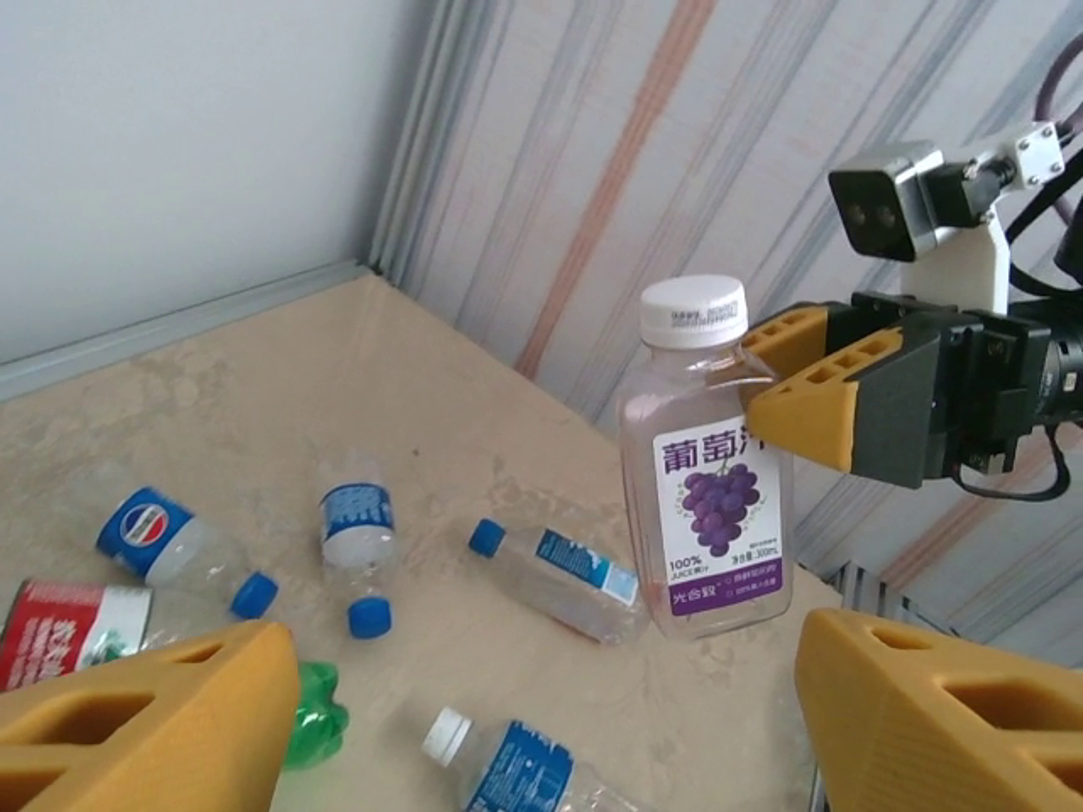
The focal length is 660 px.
After spinning the image half a turn, is the grape-label bottle @ (704,486) on the right-hand side? -> no
From the camera's perspective, is 'to the right of the grape-label bottle @ (704,486)' a wrong description of where the green bottle @ (322,719) is? -> yes
Would the green bottle @ (322,719) sit on the left once the photo is rotated through 180 degrees? -> no
A graduated filter darkens the photo progressively toward its top edge. Which of the green bottle @ (322,719) or the grape-label bottle @ (704,486) gets darkened more? -> the grape-label bottle
